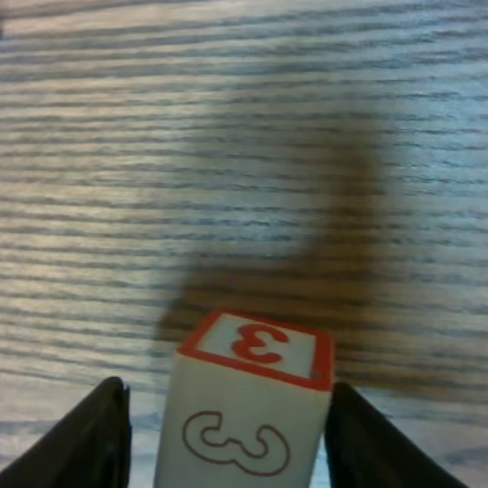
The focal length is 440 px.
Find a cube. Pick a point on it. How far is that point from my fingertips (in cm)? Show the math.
Where the fingertips would meet: pixel (236, 403), depth ≈ 9.5 cm
Cube: pixel (248, 397), depth ≈ 8.0 cm
Forward = object depth − fingertip depth = 8.0 − 9.5 = -1.5 cm
Right of the fingertips ≈ 0.2 cm
Down from the fingertips ≈ -0.7 cm
Straight-line distance = √(forward² + right² + down²) = √((-1.5)² + 0.2² + (-0.7)²) = 1.7 cm
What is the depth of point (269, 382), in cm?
7.9
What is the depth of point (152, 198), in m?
0.111
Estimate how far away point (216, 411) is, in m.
0.081
